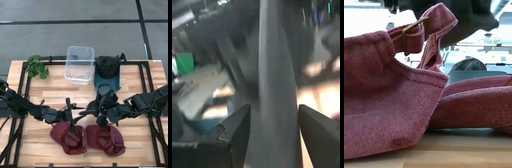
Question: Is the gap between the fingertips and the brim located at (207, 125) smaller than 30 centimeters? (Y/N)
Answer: N

